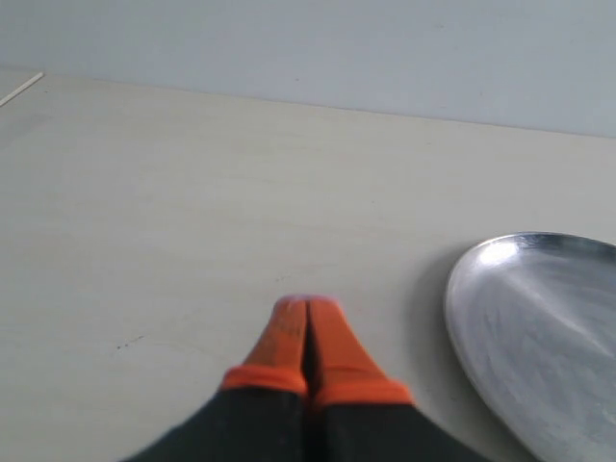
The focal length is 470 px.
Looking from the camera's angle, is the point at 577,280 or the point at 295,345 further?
the point at 577,280

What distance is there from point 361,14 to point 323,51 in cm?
6.5

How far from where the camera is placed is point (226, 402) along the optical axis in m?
0.07

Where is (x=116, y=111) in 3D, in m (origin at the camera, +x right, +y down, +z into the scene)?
(-0.234, -0.122, 0.591)

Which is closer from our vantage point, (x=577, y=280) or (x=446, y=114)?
(x=577, y=280)

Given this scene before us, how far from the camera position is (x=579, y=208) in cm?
51.1

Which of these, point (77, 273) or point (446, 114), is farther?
point (446, 114)

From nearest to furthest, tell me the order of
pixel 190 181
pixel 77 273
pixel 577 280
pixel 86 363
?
pixel 86 363 → pixel 77 273 → pixel 577 280 → pixel 190 181

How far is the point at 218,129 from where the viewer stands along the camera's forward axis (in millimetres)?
580

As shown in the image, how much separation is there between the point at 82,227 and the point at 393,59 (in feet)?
1.42

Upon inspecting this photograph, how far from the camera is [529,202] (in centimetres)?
51.0

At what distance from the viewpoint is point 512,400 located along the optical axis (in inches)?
12.03

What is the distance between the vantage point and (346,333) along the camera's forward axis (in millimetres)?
99

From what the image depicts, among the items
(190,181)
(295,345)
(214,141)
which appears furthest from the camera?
(214,141)

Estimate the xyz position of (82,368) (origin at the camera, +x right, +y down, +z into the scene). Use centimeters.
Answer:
(-13.9, 9.8, 29.7)

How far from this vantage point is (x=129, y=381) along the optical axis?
29.3 cm

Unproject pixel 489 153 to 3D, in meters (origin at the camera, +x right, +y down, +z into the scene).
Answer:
(0.230, -0.071, 0.599)

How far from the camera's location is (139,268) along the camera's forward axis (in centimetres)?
37.2

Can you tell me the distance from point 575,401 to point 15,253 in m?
0.41

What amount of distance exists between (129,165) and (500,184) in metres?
0.40

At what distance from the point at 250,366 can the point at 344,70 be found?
59.9 centimetres

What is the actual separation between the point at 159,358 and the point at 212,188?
203 millimetres

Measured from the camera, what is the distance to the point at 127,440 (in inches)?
10.39
